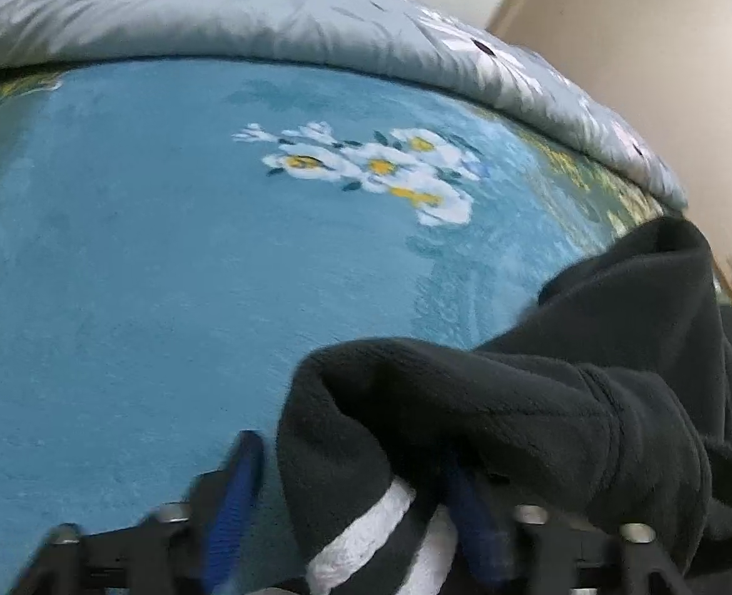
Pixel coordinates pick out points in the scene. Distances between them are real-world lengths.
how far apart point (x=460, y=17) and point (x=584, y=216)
62.8 inches
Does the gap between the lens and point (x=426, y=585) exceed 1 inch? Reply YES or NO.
YES
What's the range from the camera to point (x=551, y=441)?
3.4 inches
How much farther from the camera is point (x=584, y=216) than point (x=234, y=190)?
7.7 inches
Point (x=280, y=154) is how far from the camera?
10.4 inches
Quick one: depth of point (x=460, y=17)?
56.2 inches
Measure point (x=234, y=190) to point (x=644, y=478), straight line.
10.0 inches
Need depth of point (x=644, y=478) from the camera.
4.0 inches
